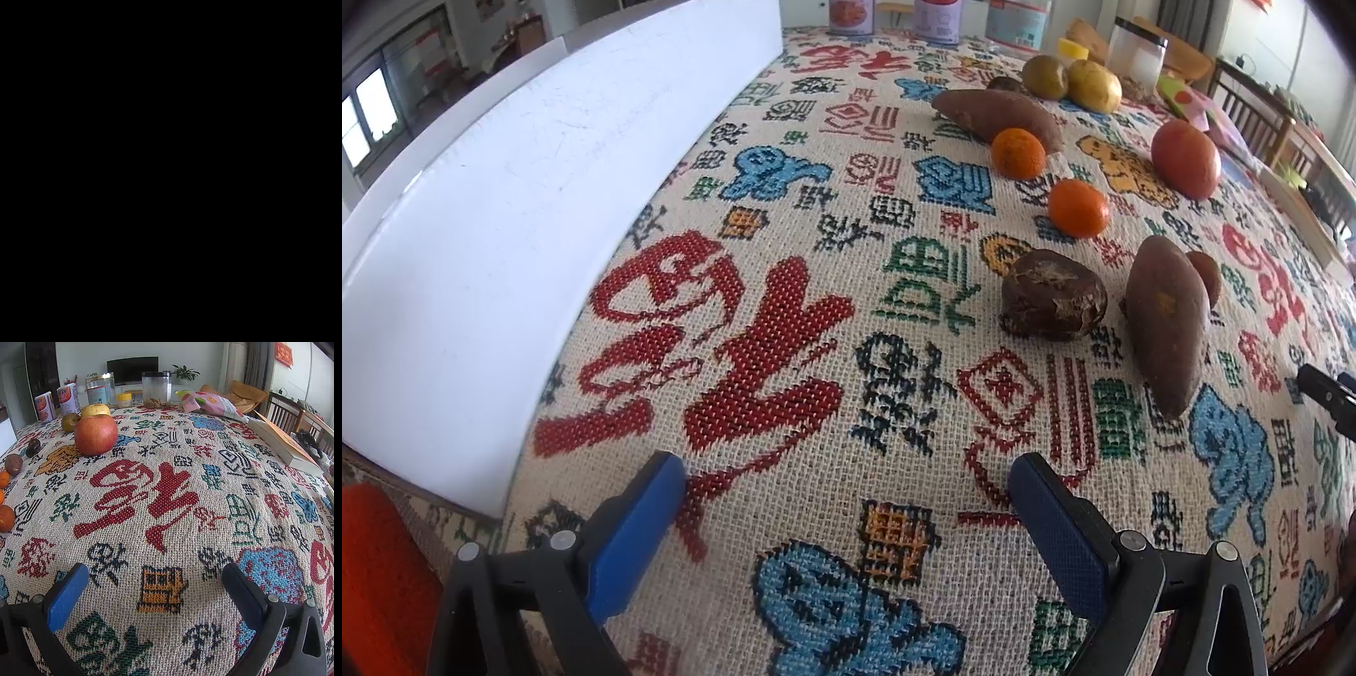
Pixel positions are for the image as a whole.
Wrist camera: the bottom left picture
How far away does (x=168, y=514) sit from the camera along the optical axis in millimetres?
140

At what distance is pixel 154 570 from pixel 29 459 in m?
0.318

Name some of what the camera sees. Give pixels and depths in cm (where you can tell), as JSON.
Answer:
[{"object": "pink snack bag", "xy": [211, 405], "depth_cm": 33.8}, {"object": "red apple", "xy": [95, 434], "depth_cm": 17.4}, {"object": "book", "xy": [285, 445]}]

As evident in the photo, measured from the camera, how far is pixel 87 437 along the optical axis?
17.2 centimetres

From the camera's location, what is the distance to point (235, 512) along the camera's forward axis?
0.146 metres

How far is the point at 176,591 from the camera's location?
0.098 meters

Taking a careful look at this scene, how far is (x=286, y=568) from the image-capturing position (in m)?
0.107

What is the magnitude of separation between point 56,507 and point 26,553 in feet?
0.194

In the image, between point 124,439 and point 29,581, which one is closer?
point 29,581

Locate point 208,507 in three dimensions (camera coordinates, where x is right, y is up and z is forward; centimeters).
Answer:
(4.0, 0.2, 14.9)

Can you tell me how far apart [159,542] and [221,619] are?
0.075m

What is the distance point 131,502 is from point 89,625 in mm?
113

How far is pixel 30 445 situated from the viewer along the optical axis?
20.2cm

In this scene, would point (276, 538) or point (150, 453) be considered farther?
point (150, 453)

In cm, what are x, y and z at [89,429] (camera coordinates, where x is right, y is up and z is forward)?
(-9.8, 10.5, 16.9)

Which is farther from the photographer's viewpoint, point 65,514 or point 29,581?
point 65,514

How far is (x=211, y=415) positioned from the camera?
0.372m

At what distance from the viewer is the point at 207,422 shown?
320mm
